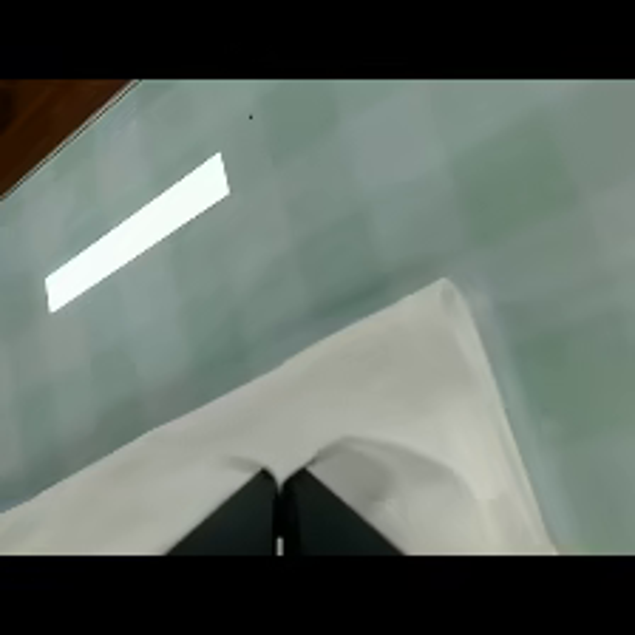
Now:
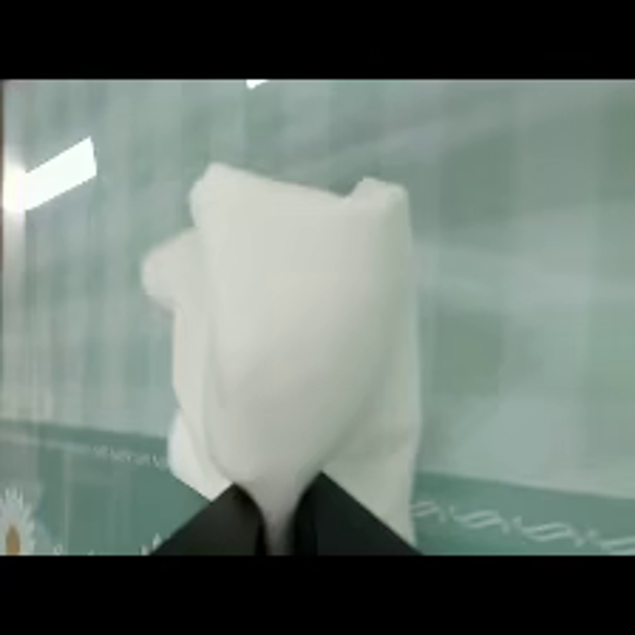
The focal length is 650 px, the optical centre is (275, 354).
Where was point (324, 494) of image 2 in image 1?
on the gripper
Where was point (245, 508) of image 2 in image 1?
on the gripper
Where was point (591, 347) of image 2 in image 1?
out of view
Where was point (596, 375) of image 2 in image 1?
out of view
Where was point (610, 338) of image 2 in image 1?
out of view
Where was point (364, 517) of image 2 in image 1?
on the gripper
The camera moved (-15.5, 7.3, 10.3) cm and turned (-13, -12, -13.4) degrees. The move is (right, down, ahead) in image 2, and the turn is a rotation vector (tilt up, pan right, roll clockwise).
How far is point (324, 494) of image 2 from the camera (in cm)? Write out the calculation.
In image 1: it moves with the camera, so can't triangulate
Depth ≈ 16.7 cm
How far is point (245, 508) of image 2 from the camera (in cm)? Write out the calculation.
In image 1: it moves with the camera, so can't triangulate
Depth ≈ 15.8 cm
